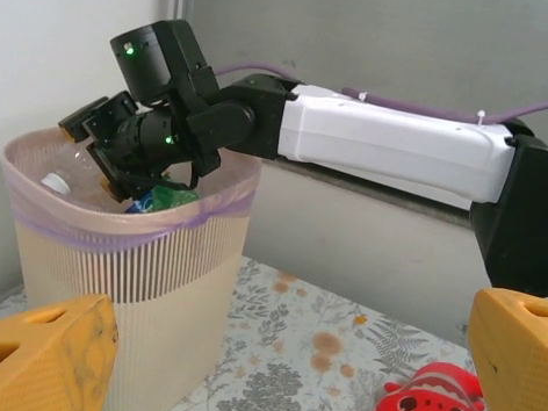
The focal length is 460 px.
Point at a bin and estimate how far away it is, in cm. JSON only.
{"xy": [165, 265], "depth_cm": 44.9}
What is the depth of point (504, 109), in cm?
73.2
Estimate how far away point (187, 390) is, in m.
0.576
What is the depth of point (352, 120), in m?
0.364
